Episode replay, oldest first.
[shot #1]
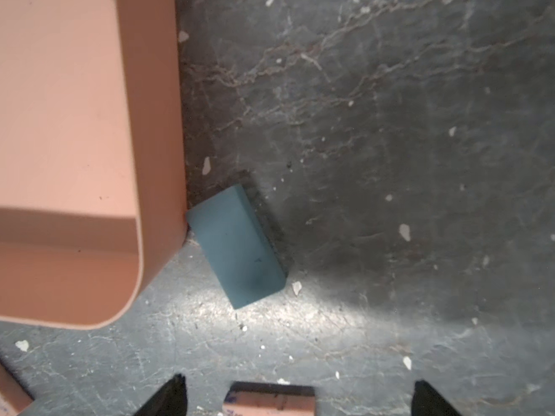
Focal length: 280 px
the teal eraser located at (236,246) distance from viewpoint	4.6 inches
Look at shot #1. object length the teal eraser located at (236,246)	1.7 inches
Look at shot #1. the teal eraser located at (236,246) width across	1.0 inches
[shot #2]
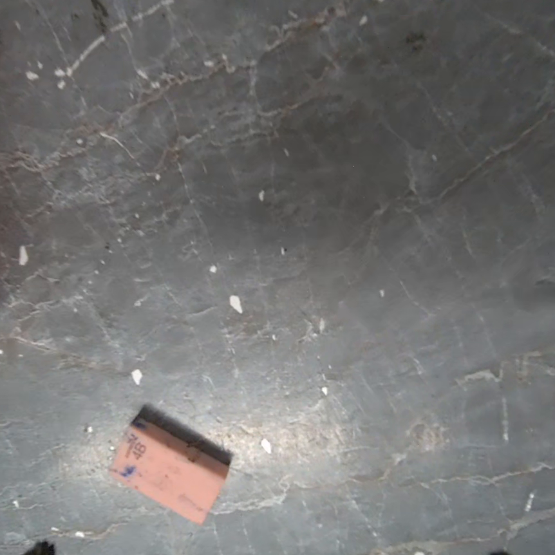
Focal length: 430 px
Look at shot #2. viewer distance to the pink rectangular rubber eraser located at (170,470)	7.1 inches
